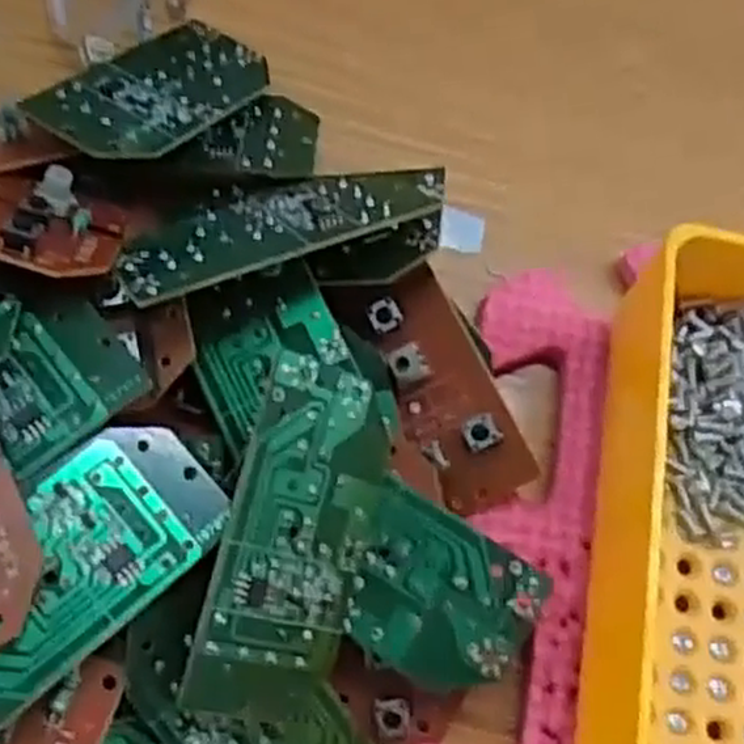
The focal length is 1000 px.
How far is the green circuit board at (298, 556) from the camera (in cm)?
17.3
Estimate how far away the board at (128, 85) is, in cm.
21.7
